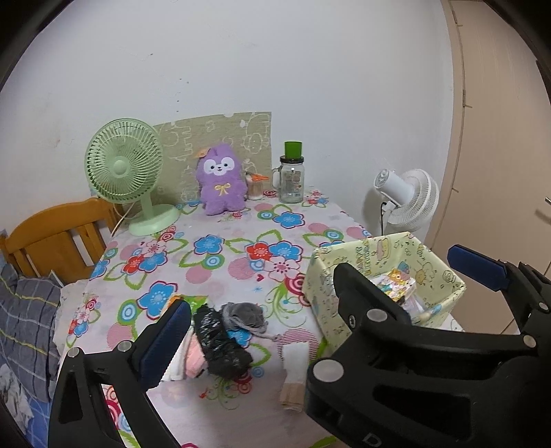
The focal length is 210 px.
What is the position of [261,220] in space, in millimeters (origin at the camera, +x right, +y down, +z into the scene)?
(-43, -54, 557)

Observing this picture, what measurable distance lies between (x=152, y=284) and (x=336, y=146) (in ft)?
2.46

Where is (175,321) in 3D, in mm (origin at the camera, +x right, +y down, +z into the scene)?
(-49, 39, 89)

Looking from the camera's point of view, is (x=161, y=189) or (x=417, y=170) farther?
(x=417, y=170)

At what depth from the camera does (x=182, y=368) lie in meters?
0.21

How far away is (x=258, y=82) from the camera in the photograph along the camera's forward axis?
0.54m

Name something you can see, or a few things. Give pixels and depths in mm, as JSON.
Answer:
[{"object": "white fan", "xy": [410, 200], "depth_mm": 707}, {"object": "grey drawstring pouch", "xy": [246, 315], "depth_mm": 258}, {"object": "beige cuff", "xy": [294, 370], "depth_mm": 218}, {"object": "green fan", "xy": [126, 165], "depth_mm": 362}, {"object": "table", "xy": [214, 262], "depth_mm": 415}, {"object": "purple plush toy", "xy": [222, 181], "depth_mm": 565}]

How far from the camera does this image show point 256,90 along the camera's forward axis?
1.801ft

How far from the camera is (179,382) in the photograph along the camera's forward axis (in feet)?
0.68

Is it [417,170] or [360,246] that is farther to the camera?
[417,170]

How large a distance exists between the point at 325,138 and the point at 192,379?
79.4cm

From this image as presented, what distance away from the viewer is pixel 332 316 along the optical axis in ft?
0.75

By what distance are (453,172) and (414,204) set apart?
0.56m

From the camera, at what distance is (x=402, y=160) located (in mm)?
845

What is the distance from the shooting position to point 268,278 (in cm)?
37.6

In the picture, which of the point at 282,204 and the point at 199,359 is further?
the point at 282,204

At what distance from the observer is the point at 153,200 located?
0.64m

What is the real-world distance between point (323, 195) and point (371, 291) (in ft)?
2.17
